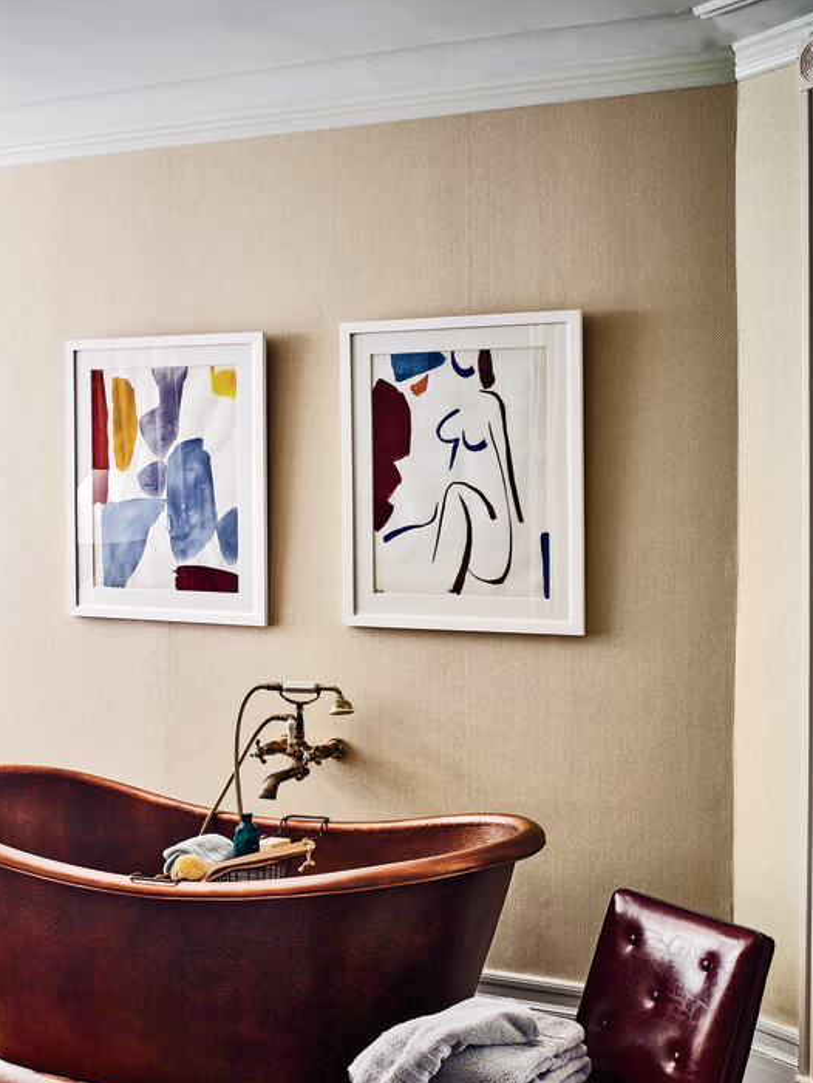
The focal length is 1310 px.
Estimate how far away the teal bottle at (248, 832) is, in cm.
339.1
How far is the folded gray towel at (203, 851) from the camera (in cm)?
346.9
